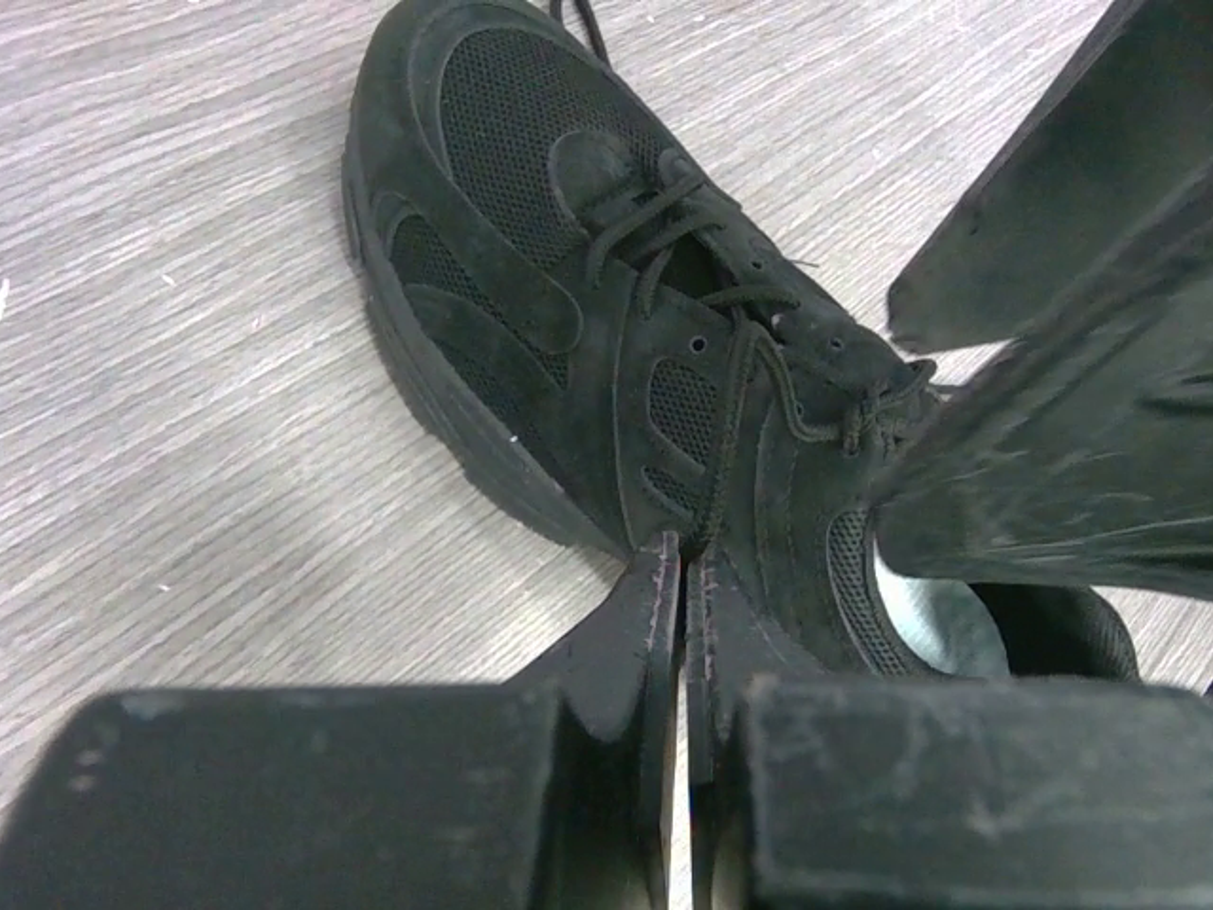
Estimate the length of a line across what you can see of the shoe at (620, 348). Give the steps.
Actual size ≈ 18.6 cm
Endpoints: (352, 98), (877, 587)
Size in the image = sqrt((877 - 352)^2 + (587 - 98)^2) = 717 px
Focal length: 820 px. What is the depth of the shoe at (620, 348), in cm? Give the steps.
Depth = focal length * actual size / size in the image = 820 * 18.6 / 717 = 21.3 cm
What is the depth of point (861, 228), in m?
0.339
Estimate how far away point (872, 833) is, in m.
0.030
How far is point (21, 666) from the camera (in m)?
0.200
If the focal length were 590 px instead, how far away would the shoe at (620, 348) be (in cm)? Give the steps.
Depth = focal length * actual size / size in the image = 590 * 18.6 / 717 = 15.3 cm
